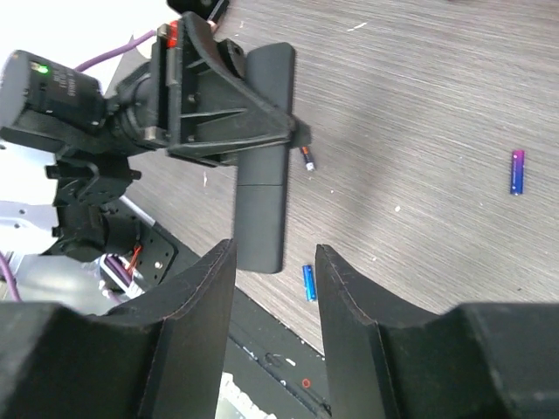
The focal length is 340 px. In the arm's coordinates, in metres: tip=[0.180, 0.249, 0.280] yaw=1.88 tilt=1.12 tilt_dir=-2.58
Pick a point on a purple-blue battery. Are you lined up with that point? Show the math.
Purple-blue battery: at (517, 166)
Going straight down, the gripper lands at: (388, 264)
Error right in the image ≈ 0.128 m
Error up in the image ≈ 0.092 m
Image right, in the arm's axes = (cos(yaw), sin(yaw)) = (cos(1.88), sin(1.88)) = (-0.304, 0.953)
Image up, in the arm's axes = (-sin(yaw), cos(yaw)) = (-0.953, -0.304)
Move = error right × image right + error up × image up = 0.128 × (-0.304, 0.953) + 0.092 × (-0.953, -0.304) = (-0.127, 0.094) m
New position = tip + move = (0.180, 0.249) + (-0.127, 0.094) = (0.053, 0.343) m
Distance to move = √((-0.127)² + 0.094²) = 0.158 m
Lined up (within 0.02 m)? 0.158 ≥ 0.02, so no
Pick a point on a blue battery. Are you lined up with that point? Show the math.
Blue battery: at (307, 270)
Going straight down, the gripper lands at: (388, 264)
Error right in the image ≈ -0.093 m
Error up in the image ≈ -0.006 m
Image right, in the arm's axes = (cos(yaw), sin(yaw)) = (cos(1.88), sin(1.88)) = (-0.304, 0.953)
Image up, in the arm's axes = (-sin(yaw), cos(yaw)) = (-0.953, -0.304)
Move = error right × image right + error up × image up = -0.093 × (-0.304, 0.953) + (-0.006) × (-0.953, -0.304) = (0.034, -0.087) m
New position = tip + move = (0.180, 0.249) + (0.034, -0.087) = (0.214, 0.162) m
Distance to move = √(0.034² + (-0.087)²) = 0.093 m
Lined up (within 0.02 m)? 0.093 ≥ 0.02, so no
